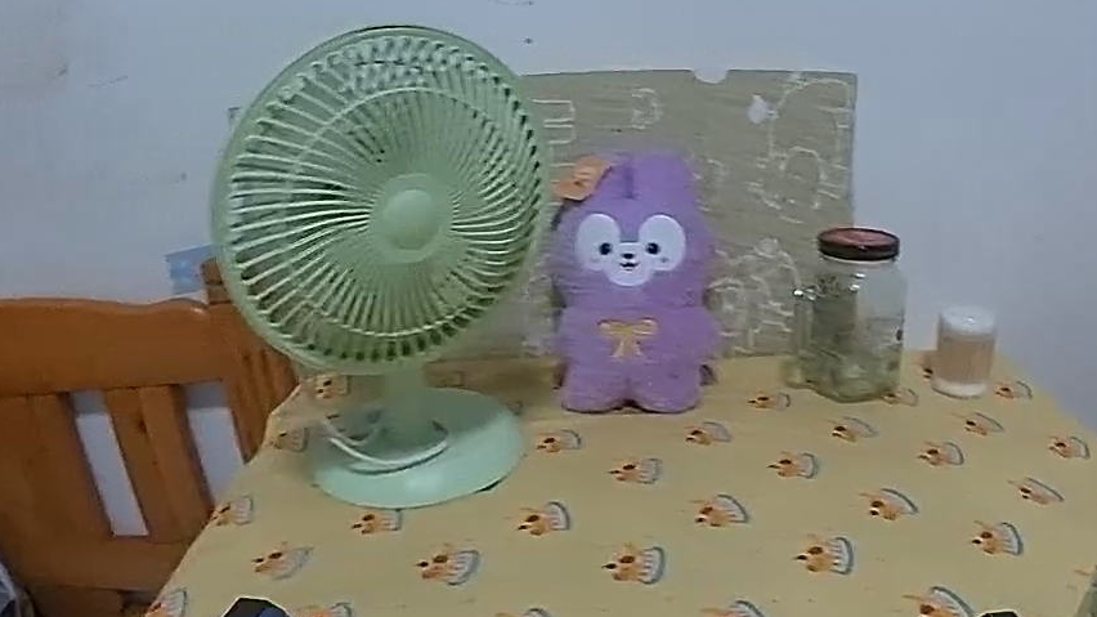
If the green desk fan were stacked directly on top of the purple plush bunny, which way would the green desk fan have to shift sideways in the image: left or right? Answer: right
If the camera's near clipping plane were pushed steadily outward, which of the green desk fan or the purple plush bunny would get clipped first? Answer: the green desk fan
Suppose you list the objects from nearest to farthest relative to the camera. Is the green desk fan listed later than the purple plush bunny? Answer: no
If a horizontal line sweeps up the photo from its bottom edge, which would it touch first, the green desk fan or the purple plush bunny? Answer: the purple plush bunny
After img = np.flipud(img), which side of the purple plush bunny is the green desk fan on, left or right? Answer: left
